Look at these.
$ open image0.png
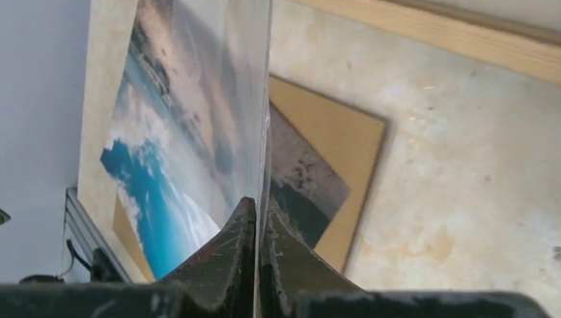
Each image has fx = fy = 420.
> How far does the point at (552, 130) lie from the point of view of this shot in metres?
0.190
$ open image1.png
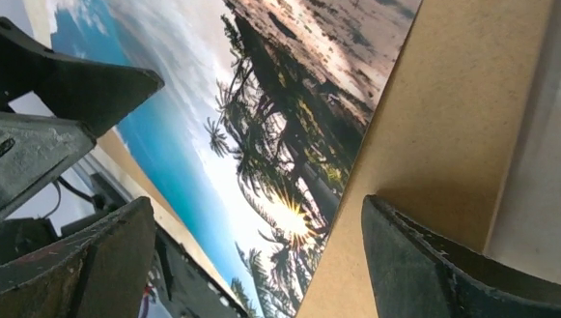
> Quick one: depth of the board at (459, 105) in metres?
0.115
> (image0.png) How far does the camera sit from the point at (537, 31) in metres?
0.187
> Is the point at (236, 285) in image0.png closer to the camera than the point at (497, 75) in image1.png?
yes
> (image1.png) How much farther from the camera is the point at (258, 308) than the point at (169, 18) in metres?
0.040
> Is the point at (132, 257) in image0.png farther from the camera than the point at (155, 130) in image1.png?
yes
